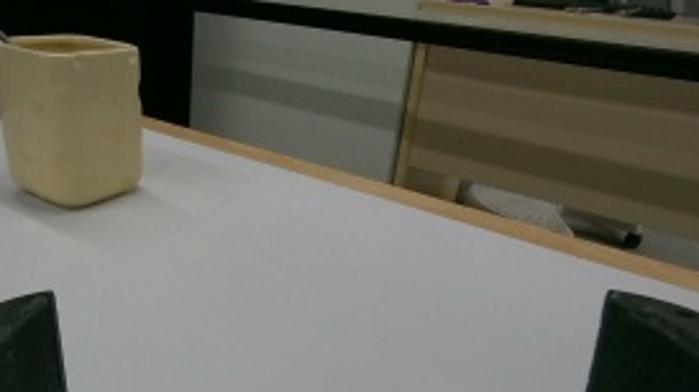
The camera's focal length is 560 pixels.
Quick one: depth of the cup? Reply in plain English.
Depth: 372 millimetres.
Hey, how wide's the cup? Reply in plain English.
It's about 95 millimetres across.
